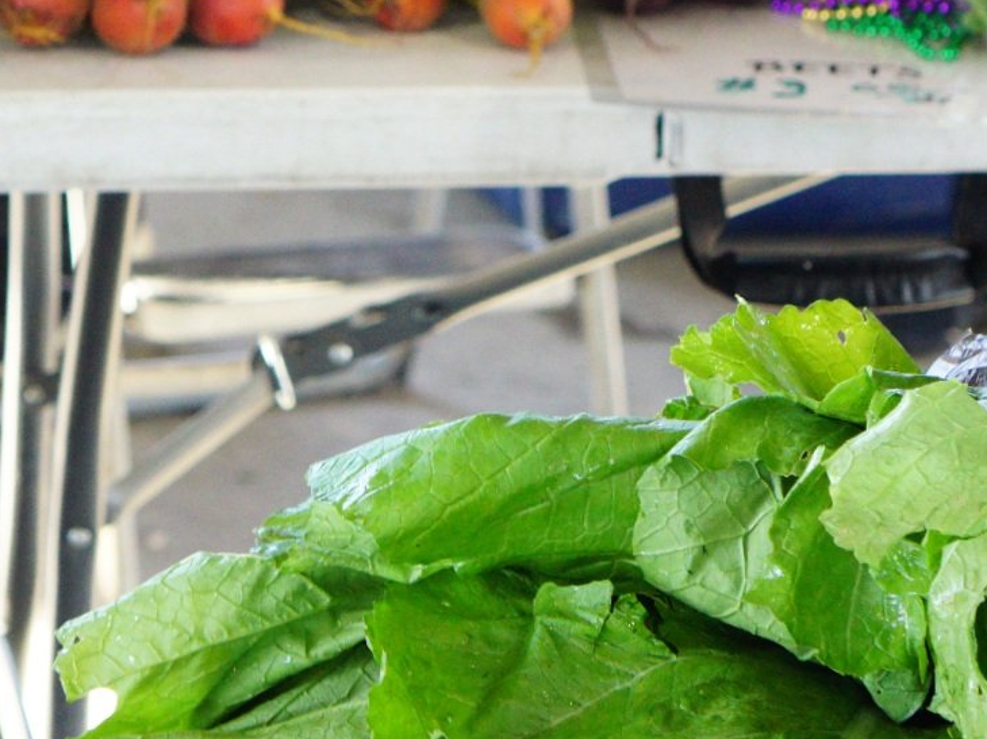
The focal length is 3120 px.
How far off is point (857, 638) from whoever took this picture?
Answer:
1.29 m
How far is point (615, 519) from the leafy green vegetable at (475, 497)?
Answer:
0.06 m
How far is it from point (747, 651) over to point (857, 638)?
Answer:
0.06 m
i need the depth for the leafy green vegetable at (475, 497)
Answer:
1.31 m
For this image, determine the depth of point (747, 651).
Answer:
1.32 m
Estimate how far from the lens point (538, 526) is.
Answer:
1.33 m
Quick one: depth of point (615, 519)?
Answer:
1.33 m
